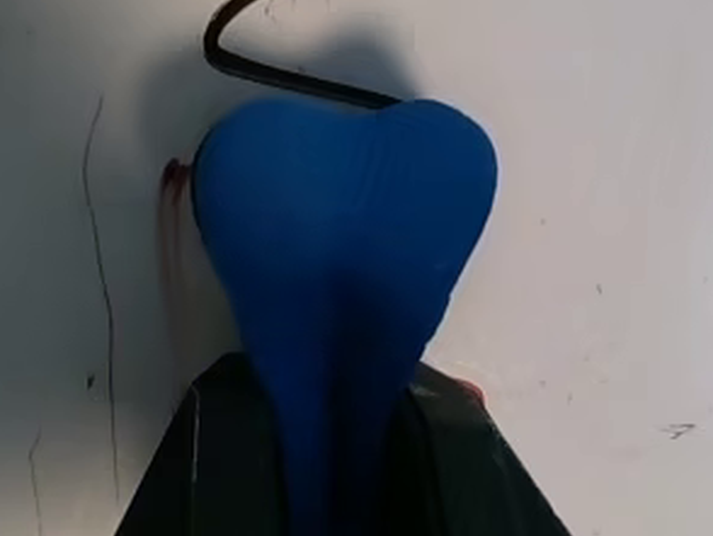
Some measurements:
camera range to the spot at pixel [267, 192]:
10.2 cm
estimated depth of the spot at pixel [398, 231]:
10.4 cm
the spot at pixel [183, 86] distance from viewpoint:
10.8 cm
the spot at pixel [360, 156] camera distance:
10.3 cm
camera-to-spot at pixel [81, 129] distance:
10.5 cm
depth to the spot at pixel [415, 323]:
10.5 cm
camera depth of the spot at pixel [384, 200]:
10.3 cm
